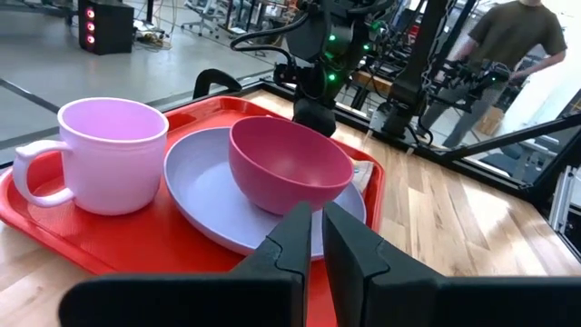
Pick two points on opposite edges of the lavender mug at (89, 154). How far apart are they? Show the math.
True size ≈ 10.6 cm
Edges: (82, 208), (97, 98)
Apparent size = √((97 − 82)² + (208 − 98)²) = 111 px
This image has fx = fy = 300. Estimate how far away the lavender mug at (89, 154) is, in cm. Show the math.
Distance = focal length × true size ÷ apparent size = 300 × 10.6 ÷ 111 = 28.6 cm
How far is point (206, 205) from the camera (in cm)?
34.1
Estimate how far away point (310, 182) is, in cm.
39.6
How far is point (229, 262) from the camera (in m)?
0.288
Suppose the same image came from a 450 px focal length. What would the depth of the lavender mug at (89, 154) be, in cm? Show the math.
Distance = focal length × true size ÷ apparent size = 450 × 10.6 ÷ 111 = 43.0 cm
